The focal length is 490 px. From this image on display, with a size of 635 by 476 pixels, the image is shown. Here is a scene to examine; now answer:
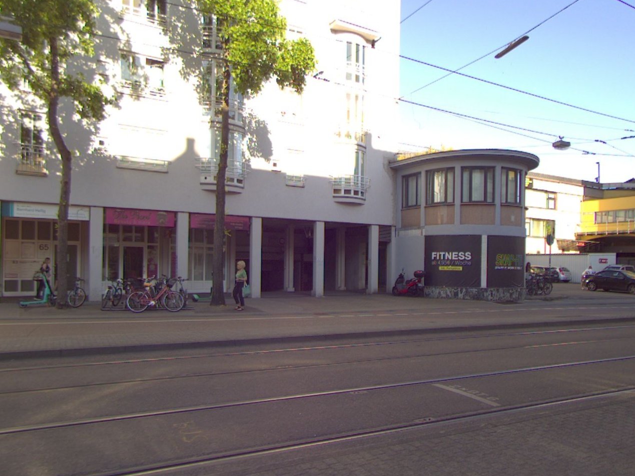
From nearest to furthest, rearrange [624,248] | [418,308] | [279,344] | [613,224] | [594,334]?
[279,344]
[594,334]
[418,308]
[613,224]
[624,248]

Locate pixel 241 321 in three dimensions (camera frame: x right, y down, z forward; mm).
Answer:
(-1873, 1990, 12109)

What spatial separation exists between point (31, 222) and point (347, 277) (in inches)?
649

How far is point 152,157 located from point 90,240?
4.03m

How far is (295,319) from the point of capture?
1252 centimetres

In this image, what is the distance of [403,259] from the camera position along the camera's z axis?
25258 mm

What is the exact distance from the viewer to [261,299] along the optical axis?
1911 cm

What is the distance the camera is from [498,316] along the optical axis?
13.5 meters

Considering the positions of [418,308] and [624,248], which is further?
[624,248]

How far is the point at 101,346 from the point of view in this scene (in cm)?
826

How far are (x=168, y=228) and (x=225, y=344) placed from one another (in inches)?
579

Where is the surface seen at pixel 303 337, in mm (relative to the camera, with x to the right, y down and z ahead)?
(-289, 1955, 10014)

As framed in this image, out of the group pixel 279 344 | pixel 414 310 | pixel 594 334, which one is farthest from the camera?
pixel 414 310

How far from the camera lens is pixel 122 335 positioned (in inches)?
360

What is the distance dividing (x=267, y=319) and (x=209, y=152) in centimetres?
1021

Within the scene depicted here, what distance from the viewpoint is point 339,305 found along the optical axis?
721 inches

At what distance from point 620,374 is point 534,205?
49778 millimetres

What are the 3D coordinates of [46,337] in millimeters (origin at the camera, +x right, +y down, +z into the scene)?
(-4825, 1699, 8621)

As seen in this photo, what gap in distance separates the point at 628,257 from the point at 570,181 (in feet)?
32.8

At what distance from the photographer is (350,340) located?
982 centimetres

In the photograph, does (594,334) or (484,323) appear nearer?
(594,334)

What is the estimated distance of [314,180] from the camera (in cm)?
2359

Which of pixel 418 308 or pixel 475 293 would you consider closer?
pixel 418 308
